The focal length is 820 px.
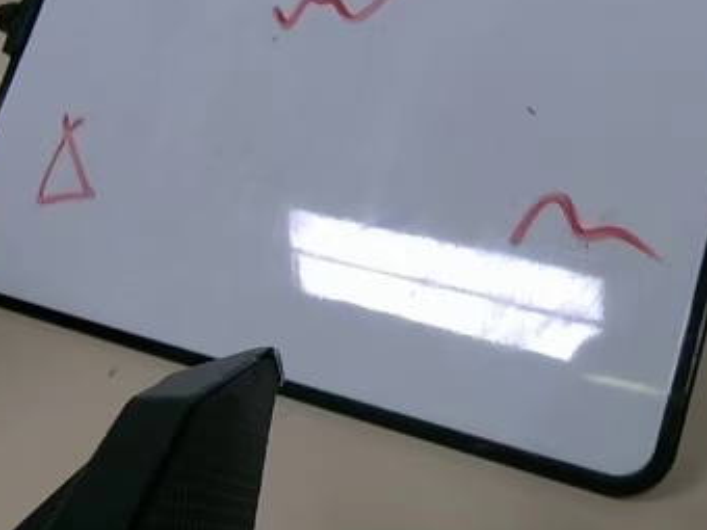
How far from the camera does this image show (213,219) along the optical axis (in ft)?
0.892

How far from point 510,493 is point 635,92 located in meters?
0.113

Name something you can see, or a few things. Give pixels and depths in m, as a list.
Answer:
- whiteboard [429,115]: 0.246 m

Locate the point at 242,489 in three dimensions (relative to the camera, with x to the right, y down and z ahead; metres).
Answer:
(-0.012, 0.025, 0.091)

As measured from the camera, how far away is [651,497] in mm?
191

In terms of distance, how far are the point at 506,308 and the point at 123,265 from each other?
5.27 inches

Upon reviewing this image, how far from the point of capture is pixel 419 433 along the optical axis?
0.728 ft

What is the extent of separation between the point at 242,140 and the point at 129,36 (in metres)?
0.072

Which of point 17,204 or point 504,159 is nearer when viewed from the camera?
point 504,159

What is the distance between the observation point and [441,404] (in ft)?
0.723

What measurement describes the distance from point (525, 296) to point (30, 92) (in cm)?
21.2

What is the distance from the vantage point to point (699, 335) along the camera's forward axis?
19.6cm

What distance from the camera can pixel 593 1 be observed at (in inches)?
9.14

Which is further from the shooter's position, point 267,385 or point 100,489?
point 267,385

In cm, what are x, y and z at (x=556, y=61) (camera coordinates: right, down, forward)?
(5.8, -5.8, 23.3)

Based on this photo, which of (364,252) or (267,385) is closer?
(267,385)

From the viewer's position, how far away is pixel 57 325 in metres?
0.294

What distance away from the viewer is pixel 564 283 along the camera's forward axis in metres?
0.214
